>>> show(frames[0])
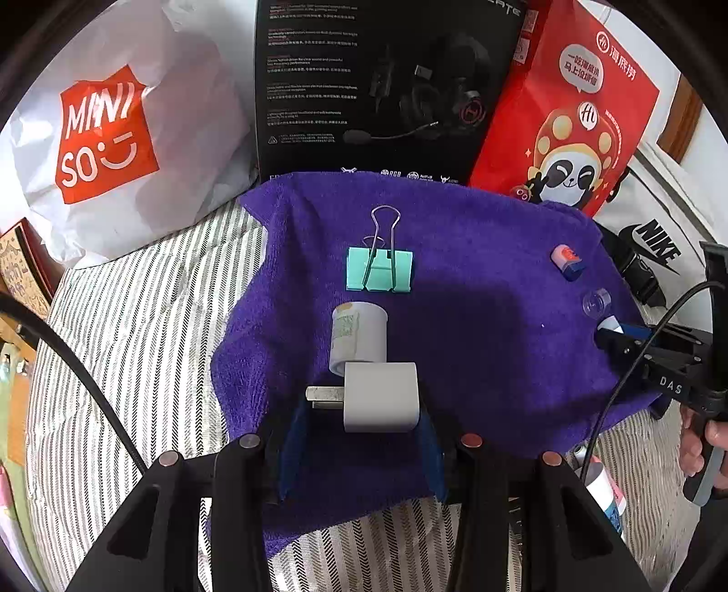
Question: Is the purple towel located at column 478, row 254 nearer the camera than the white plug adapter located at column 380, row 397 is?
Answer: Nope

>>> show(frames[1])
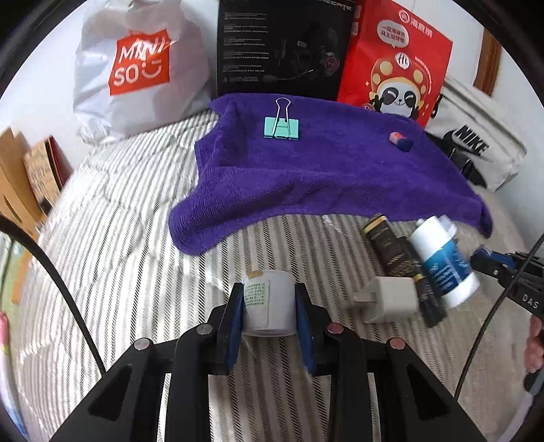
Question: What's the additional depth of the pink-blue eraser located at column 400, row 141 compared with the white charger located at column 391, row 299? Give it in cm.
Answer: 15.2

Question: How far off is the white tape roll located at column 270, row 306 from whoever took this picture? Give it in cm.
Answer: 9.6

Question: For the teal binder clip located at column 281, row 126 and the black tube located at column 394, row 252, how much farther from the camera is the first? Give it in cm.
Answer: 9.0

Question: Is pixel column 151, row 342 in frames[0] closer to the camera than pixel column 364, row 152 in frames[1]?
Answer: Yep

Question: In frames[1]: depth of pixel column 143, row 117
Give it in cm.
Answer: 22.2

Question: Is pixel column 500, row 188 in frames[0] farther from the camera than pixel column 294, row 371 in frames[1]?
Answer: Yep

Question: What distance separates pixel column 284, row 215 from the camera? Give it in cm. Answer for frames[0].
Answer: 16.7

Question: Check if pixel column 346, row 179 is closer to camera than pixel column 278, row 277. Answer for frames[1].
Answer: Nope

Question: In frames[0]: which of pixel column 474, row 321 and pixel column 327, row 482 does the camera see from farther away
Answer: pixel column 474, row 321

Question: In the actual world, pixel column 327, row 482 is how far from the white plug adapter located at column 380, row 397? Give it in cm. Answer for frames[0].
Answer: 5.7

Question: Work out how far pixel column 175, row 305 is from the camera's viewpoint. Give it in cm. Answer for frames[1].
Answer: 11.7

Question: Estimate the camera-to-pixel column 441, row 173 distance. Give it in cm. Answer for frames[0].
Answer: 24.1

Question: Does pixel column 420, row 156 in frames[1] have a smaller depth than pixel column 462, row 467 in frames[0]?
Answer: Nope

